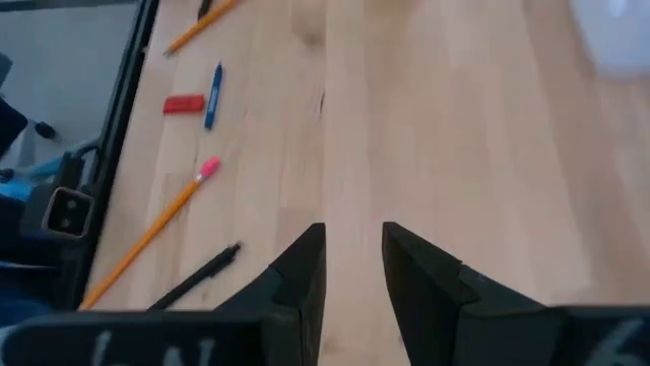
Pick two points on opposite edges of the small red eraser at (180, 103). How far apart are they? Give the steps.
Actual size ≈ 5.0 cm
Edge pixels: (164, 105), (205, 102)
Size in pixels = √((205 - 164)² + (105 - 102)²) = 41 px
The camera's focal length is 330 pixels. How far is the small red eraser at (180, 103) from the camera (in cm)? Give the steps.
Distance = focal length · actual size / size in pixels = 330 · 5.0 / 41 = 40.2 cm
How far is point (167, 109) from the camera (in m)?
0.386
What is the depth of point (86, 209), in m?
0.334
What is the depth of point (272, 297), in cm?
6.1
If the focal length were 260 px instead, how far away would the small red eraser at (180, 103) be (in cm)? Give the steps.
Distance = focal length · actual size / size in pixels = 260 · 5.0 / 41 = 31.7 cm
